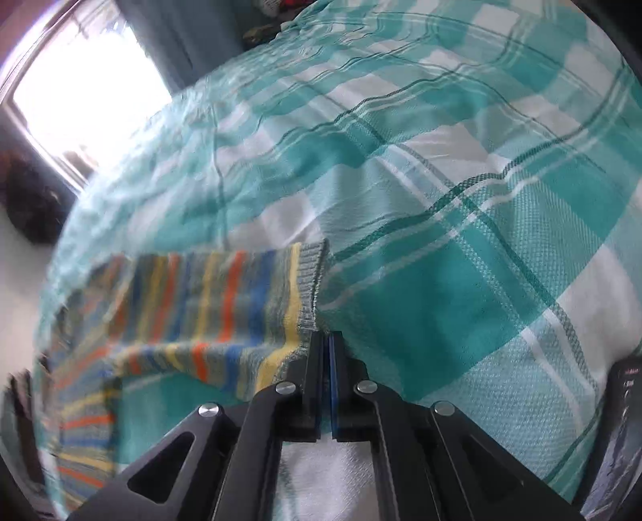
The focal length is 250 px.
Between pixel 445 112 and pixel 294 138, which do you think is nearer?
pixel 445 112

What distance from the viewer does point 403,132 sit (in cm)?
19.3

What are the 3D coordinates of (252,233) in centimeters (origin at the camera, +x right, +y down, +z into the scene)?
(-5.8, -3.5, 19.6)

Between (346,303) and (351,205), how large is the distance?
0.243ft

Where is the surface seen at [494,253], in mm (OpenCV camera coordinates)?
(102, -14, 121)

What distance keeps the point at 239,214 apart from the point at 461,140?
21.5 cm

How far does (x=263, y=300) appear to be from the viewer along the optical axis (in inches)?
6.32

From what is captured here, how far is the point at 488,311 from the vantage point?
11.0 cm

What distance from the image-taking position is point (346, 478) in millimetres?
90

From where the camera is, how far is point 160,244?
0.795 feet

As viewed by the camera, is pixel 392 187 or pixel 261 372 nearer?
pixel 261 372

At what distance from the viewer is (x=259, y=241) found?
18.9 cm

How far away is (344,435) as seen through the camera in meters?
0.063

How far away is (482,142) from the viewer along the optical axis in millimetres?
163

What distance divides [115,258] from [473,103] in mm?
477

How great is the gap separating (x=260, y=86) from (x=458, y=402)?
1.944ft

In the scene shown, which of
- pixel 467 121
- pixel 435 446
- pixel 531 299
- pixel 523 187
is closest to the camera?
pixel 435 446

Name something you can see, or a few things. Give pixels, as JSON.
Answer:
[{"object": "bright window", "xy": [84, 96]}]
